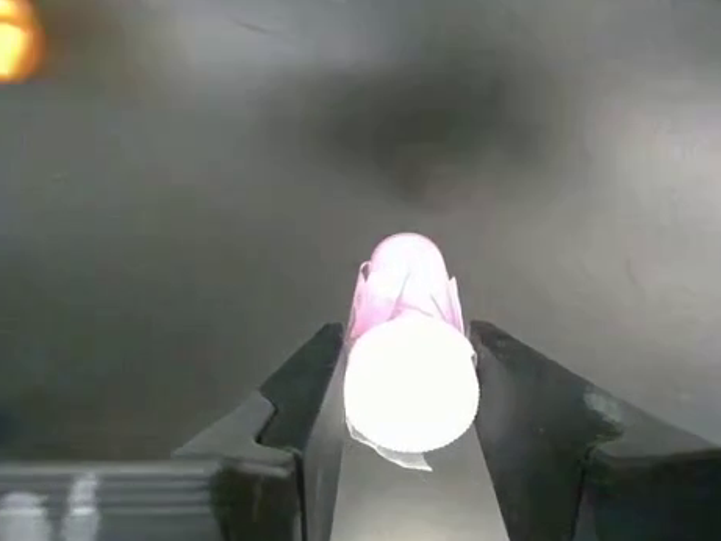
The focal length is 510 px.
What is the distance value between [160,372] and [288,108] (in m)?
0.15

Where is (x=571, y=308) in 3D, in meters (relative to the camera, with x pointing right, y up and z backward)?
(0.082, -0.015, -0.197)

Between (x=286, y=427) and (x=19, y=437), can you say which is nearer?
(x=286, y=427)

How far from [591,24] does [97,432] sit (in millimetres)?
298

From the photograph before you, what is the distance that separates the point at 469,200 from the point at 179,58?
12.0 cm

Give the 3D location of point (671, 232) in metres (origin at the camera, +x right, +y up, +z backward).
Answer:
(0.110, 0.014, -0.178)

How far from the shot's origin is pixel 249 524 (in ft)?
0.14

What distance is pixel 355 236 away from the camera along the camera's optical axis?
0.20 m

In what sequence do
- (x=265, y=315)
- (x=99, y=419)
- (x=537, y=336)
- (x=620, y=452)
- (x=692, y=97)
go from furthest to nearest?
1. (x=99, y=419)
2. (x=265, y=315)
3. (x=537, y=336)
4. (x=692, y=97)
5. (x=620, y=452)

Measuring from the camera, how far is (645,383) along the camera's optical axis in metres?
0.20

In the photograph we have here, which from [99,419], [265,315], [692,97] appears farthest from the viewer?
[99,419]

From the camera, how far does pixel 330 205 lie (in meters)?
0.20

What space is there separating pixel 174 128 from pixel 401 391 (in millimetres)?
150

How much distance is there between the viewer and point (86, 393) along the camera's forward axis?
268 mm

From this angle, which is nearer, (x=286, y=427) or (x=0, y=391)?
(x=286, y=427)

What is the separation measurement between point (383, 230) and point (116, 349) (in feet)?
0.49

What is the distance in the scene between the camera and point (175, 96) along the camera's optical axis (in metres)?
0.19

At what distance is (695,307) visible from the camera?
0.613ft

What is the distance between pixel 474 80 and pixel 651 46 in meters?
0.06

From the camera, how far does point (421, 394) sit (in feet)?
0.33

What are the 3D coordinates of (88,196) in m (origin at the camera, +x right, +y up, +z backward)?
(-0.117, 0.032, -0.219)

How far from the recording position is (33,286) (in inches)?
9.70

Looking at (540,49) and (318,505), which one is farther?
(540,49)
